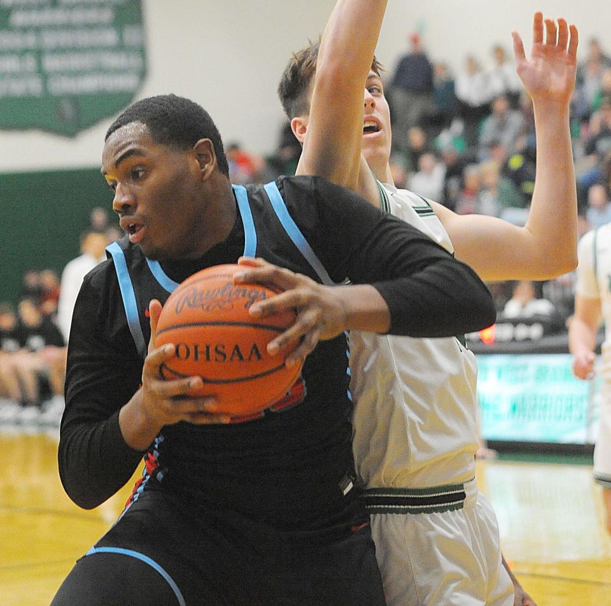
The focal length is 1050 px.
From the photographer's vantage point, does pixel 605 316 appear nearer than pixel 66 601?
No

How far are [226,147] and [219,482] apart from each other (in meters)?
16.0

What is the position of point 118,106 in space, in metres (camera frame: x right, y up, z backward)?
(-3.12, 3.28, -17.59)

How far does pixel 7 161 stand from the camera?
17.5 meters

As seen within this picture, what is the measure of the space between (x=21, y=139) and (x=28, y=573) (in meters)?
13.1

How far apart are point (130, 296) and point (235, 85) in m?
17.2

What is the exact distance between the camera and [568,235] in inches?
123

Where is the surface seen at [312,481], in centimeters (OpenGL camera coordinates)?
(2, -43, -251)

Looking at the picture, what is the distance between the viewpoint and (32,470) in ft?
30.7

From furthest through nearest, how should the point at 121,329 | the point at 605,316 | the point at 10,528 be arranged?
the point at 10,528 → the point at 605,316 → the point at 121,329

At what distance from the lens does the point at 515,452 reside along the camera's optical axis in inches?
357

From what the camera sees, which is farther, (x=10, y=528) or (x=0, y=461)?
(x=0, y=461)

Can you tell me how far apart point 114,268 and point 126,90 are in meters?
15.7

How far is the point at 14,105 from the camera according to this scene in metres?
17.2

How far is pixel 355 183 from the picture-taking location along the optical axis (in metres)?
2.71

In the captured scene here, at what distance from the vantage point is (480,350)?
9453 millimetres

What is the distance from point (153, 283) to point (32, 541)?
431 centimetres

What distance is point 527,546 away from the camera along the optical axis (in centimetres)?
568

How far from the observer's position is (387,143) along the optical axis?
10.3 ft

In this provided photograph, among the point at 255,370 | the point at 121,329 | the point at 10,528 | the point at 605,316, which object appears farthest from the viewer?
the point at 10,528

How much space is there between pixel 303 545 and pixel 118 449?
531mm

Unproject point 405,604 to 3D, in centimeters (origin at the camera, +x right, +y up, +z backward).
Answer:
(25, -76, -265)

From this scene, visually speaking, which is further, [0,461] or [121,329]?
[0,461]
